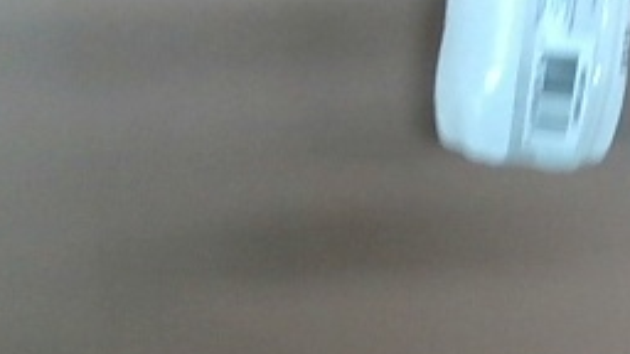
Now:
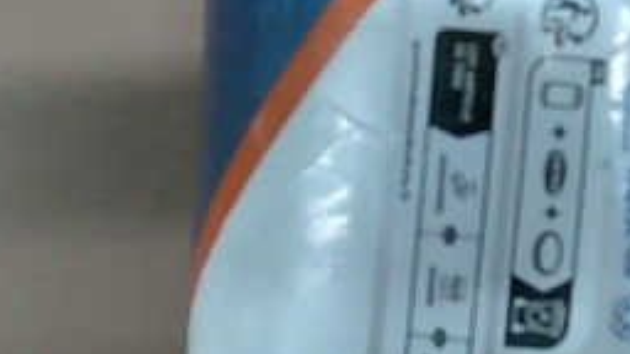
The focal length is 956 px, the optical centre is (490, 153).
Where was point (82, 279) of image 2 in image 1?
out of view
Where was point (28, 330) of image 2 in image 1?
out of view
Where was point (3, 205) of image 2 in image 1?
out of view
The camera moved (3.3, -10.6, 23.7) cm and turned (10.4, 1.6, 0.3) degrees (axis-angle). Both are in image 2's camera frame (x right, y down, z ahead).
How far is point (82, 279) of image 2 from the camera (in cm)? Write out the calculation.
Match in image 1: out of view, so can't triangulate
Estimated depth ≈ 18.1 cm
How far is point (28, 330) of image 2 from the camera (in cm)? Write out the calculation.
Match in image 1: out of view, so can't triangulate
Estimated depth ≈ 18.1 cm
